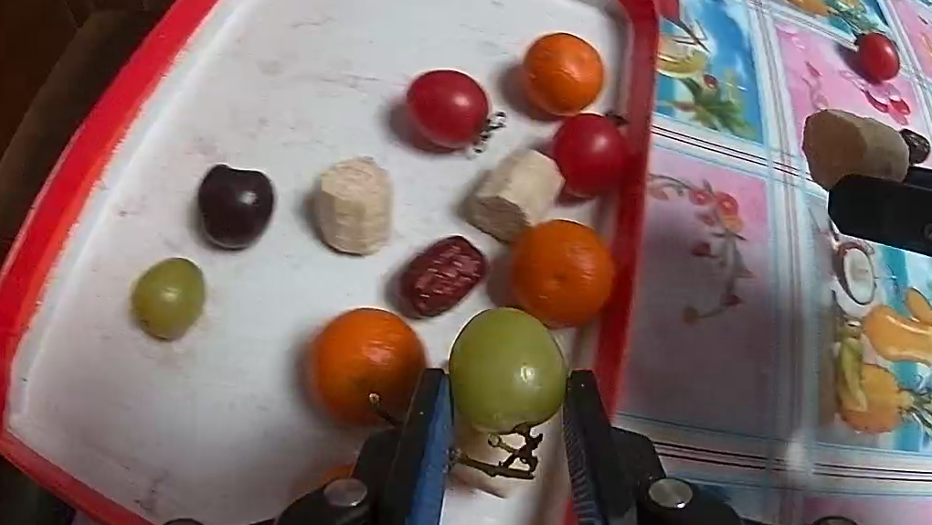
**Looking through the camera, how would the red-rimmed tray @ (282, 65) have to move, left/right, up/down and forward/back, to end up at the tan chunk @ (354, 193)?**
Right: 49 millimeters, down: 61 millimeters and back: 47 millimeters.

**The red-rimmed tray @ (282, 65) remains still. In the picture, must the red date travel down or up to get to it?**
Up.

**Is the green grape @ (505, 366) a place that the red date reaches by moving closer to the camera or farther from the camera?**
Closer.

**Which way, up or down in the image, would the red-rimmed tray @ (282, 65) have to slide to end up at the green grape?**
Down.

